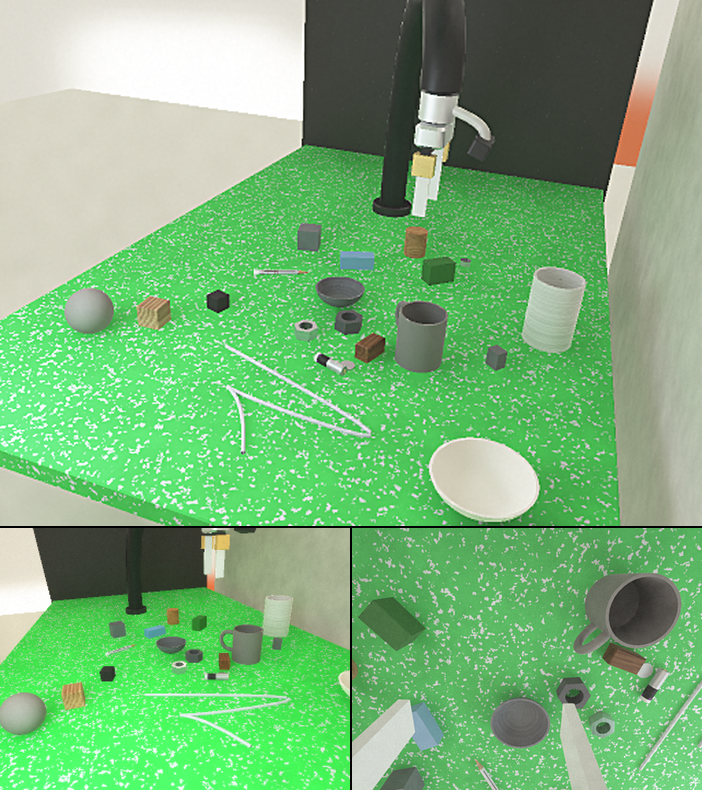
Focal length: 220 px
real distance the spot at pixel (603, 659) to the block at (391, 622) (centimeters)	25.7
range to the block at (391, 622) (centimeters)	24.4
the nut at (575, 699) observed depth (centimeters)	31.2
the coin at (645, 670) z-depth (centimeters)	30.4
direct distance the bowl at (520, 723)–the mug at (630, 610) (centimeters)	21.6
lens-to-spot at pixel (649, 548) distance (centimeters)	25.3
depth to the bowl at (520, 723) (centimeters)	33.1
